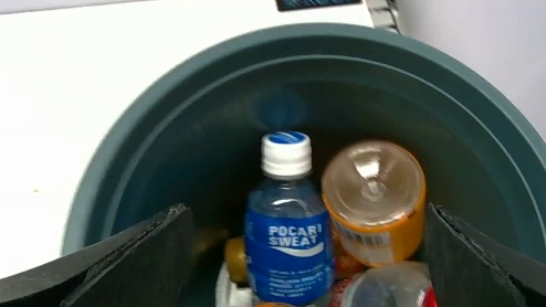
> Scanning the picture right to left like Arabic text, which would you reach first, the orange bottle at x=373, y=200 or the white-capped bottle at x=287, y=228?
the orange bottle
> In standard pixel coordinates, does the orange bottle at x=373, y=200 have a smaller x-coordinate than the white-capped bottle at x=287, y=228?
no
